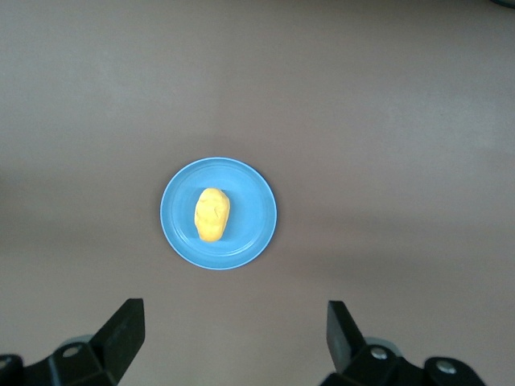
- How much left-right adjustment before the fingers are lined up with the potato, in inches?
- 2.4 inches to the left
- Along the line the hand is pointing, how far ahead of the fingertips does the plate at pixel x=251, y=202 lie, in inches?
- 15.2 inches
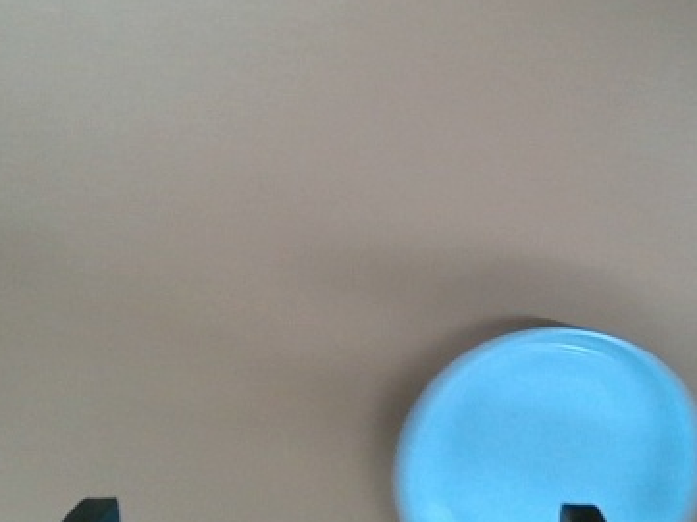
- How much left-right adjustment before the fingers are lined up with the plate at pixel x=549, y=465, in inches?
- 4.6 inches to the right
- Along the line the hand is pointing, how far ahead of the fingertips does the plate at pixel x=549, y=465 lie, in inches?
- 12.8 inches
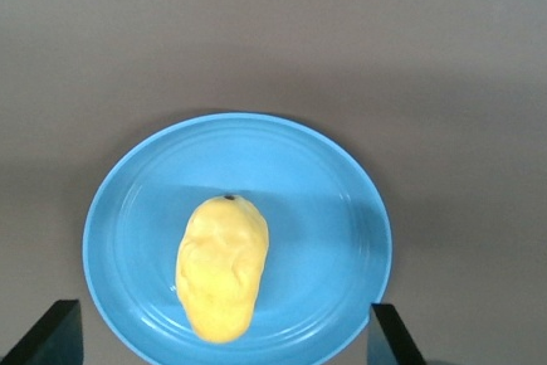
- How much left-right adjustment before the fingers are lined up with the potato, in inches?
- 0.4 inches to the left
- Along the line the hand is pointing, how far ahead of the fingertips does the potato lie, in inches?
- 4.2 inches
